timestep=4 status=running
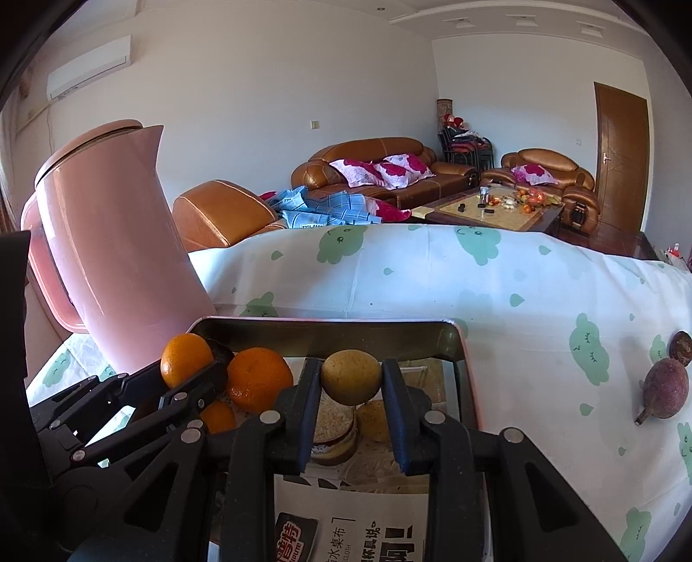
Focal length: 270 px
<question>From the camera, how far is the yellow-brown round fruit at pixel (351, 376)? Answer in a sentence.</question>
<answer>The distance between the lens and the yellow-brown round fruit at pixel (351, 376) is 107 mm.</answer>
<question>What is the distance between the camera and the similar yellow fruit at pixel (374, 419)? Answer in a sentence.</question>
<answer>The range from the camera to the similar yellow fruit at pixel (374, 419) is 136 mm.</answer>
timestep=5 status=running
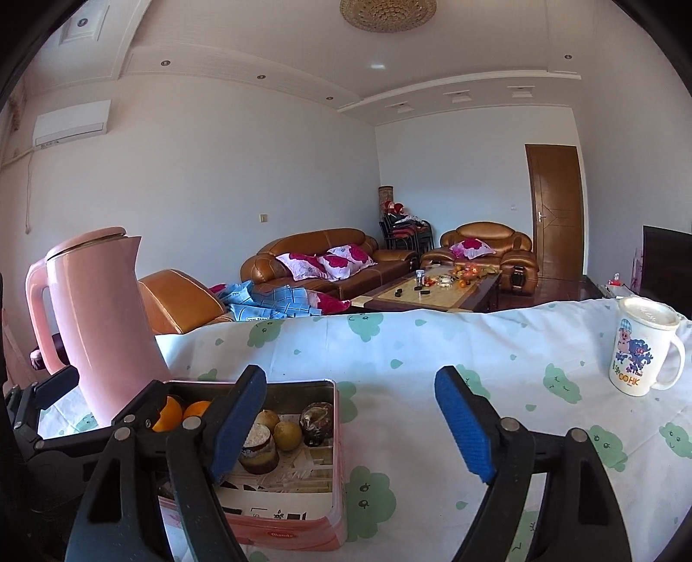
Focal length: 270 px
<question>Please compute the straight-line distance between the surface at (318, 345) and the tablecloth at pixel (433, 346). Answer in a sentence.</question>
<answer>The tablecloth at pixel (433, 346) lies at a distance from the surface at (318, 345) of about 138 mm.</answer>
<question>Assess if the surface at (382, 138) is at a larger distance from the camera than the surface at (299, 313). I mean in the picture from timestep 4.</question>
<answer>Yes.</answer>
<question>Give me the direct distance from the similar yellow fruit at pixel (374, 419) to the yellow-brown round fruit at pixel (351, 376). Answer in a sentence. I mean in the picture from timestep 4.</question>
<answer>Between the similar yellow fruit at pixel (374, 419) and the yellow-brown round fruit at pixel (351, 376), the distance is 47 mm.</answer>
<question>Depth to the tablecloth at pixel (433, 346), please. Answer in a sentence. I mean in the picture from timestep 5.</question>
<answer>Relative to the camera, the tablecloth at pixel (433, 346) sits at a depth of 296 mm.</answer>
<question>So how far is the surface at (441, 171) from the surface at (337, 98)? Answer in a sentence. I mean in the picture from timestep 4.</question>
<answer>Measured point to point, the surface at (441, 171) and the surface at (337, 98) are 1506 mm apart.</answer>
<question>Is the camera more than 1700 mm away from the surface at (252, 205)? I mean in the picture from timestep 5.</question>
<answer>Yes.</answer>
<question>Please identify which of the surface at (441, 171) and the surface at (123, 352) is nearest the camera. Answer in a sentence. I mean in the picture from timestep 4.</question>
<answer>The surface at (441, 171) and the surface at (123, 352) differ in depth, and the closer of them is the surface at (123, 352).</answer>
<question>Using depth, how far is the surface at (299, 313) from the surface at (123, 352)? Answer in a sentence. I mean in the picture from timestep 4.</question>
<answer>The actual distance between the surface at (299, 313) and the surface at (123, 352) is close to 171 mm.</answer>
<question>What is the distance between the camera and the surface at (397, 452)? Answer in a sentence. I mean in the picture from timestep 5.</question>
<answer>Relative to the camera, the surface at (397, 452) sits at a depth of 196 mm.</answer>
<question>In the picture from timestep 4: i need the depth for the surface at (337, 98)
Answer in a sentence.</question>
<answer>Along the camera's viewing axis, the surface at (337, 98) is 2348 mm out.</answer>
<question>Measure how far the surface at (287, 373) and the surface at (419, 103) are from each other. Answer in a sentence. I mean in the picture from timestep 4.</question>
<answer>Between the surface at (287, 373) and the surface at (419, 103), the distance is 4290 mm.</answer>
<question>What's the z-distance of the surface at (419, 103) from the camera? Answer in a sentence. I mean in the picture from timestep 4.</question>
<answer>Looking through the camera, the surface at (419, 103) is about 3093 mm away.</answer>
